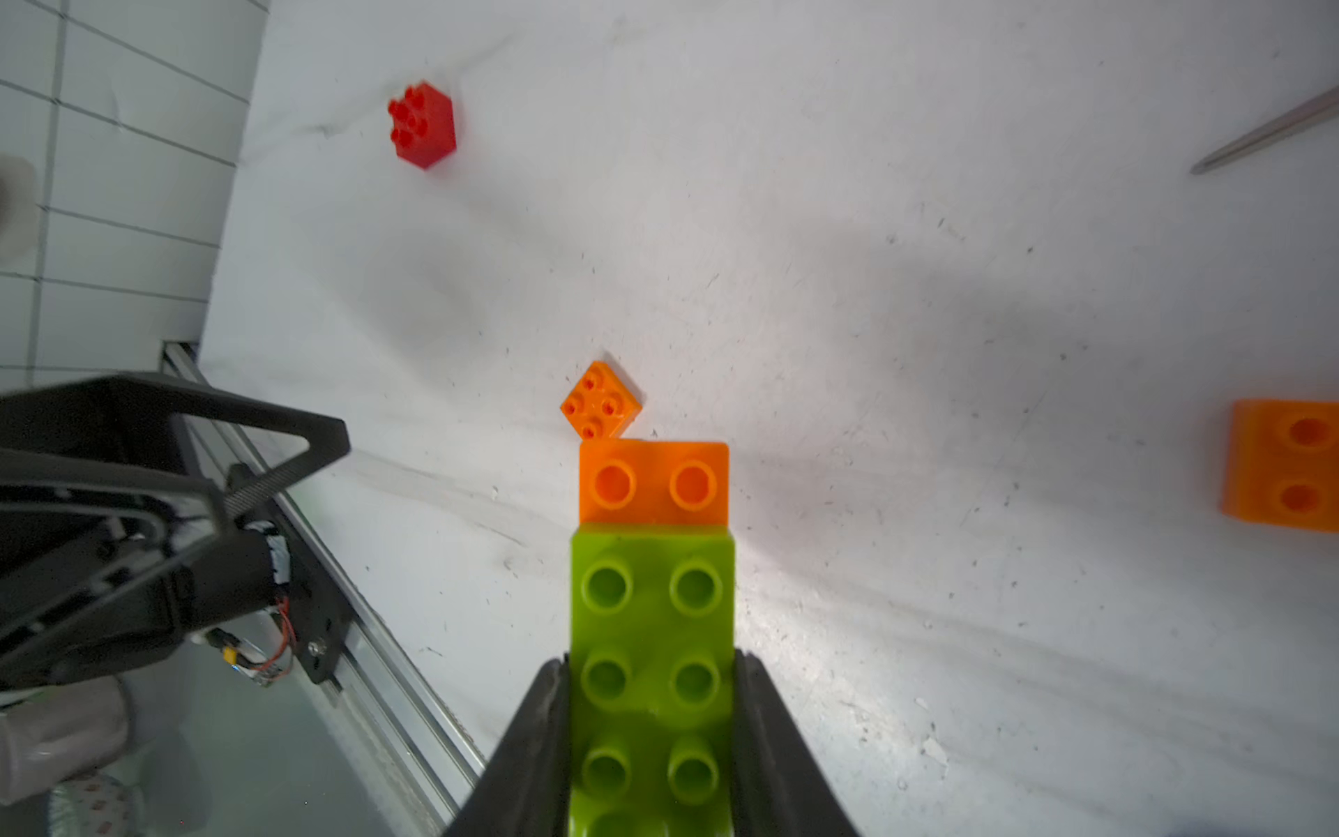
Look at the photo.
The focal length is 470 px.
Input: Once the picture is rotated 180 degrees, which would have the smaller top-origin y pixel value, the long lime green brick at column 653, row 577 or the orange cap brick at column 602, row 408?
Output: the long lime green brick
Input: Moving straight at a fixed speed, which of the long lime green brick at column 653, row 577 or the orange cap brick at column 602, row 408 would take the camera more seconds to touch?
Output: the orange cap brick
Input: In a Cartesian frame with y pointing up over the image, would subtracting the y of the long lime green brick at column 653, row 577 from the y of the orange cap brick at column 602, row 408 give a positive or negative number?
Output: positive
